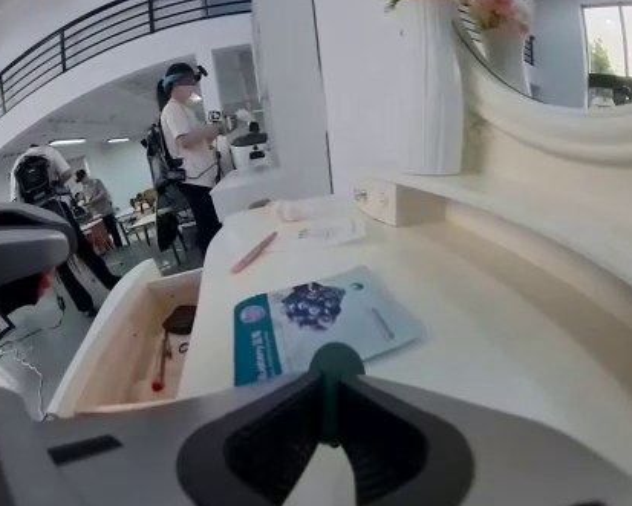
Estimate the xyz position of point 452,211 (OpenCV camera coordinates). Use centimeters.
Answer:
(22.7, -7.2, 34.8)

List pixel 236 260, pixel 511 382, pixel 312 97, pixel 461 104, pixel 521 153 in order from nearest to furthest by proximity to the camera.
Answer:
pixel 511 382, pixel 521 153, pixel 461 104, pixel 236 260, pixel 312 97

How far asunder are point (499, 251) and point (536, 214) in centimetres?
13.0

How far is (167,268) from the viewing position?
2251 millimetres

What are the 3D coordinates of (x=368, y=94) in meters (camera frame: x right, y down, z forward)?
(0.141, -0.458, 0.582)

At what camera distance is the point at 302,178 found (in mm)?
1134

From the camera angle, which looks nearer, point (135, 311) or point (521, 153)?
point (521, 153)

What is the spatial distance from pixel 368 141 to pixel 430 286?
587mm

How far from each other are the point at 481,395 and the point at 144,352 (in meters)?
0.50

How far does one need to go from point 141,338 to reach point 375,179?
0.52m

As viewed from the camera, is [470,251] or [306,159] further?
[306,159]

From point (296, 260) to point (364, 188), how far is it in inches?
8.23

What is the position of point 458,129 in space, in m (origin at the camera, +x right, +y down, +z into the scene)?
(0.179, -0.162, 0.246)

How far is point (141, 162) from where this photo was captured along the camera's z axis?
3.30 m

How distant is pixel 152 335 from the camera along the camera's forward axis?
1.322 ft

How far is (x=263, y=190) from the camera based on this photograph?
3.660 ft

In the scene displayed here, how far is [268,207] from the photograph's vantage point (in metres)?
0.59

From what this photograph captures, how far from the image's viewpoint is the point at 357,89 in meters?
0.64

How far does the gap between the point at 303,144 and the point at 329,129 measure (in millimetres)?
143

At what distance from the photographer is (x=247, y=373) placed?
15.8cm

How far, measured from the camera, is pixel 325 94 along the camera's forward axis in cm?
96.5

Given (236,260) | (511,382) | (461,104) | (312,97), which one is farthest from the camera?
(312,97)

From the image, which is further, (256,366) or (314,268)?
(314,268)
